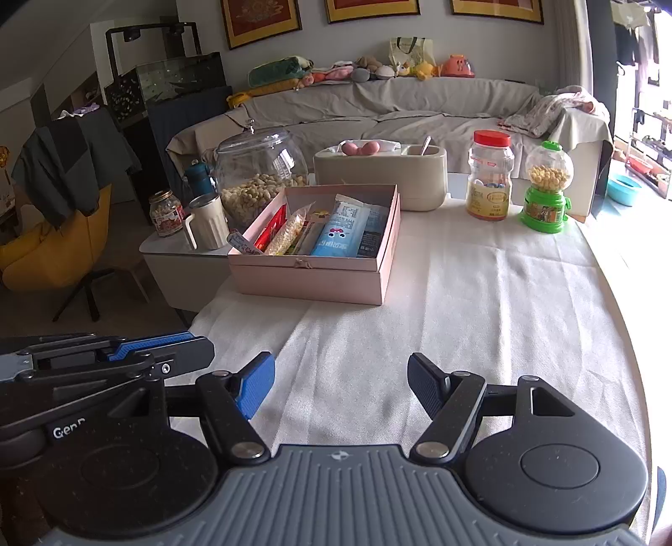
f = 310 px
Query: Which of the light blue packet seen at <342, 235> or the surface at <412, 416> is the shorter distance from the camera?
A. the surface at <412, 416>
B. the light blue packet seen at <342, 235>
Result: A. the surface at <412, 416>
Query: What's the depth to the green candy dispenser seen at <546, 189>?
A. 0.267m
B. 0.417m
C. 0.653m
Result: B. 0.417m
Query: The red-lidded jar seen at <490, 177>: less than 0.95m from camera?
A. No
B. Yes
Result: B. Yes
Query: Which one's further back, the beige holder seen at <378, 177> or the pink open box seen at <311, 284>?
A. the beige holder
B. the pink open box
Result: A. the beige holder
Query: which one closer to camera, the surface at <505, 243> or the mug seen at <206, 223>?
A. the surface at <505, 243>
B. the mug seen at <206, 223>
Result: A. the surface at <505, 243>
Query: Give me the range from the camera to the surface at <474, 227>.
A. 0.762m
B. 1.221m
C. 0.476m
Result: C. 0.476m
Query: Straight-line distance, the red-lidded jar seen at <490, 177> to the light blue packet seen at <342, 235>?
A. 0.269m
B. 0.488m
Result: A. 0.269m
